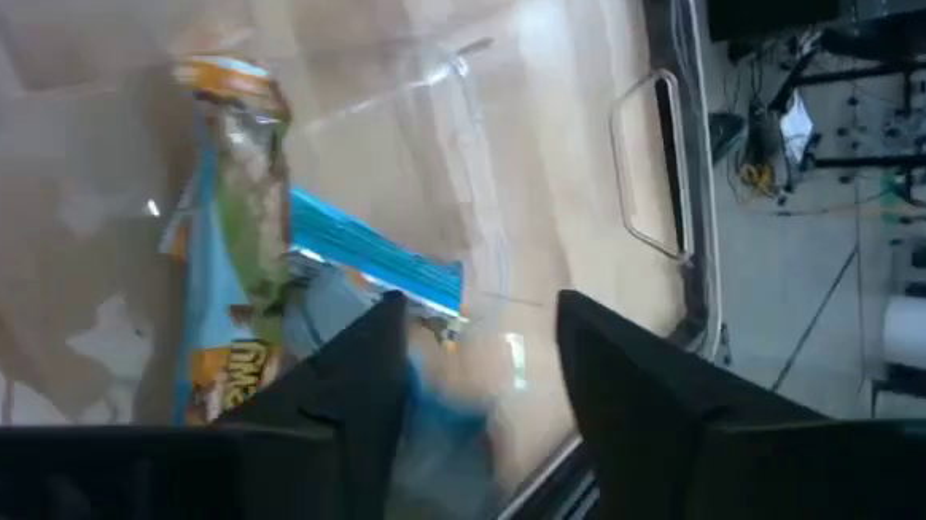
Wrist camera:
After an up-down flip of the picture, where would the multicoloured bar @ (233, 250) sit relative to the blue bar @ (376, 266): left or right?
left
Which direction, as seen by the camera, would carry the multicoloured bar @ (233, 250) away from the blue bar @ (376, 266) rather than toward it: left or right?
left
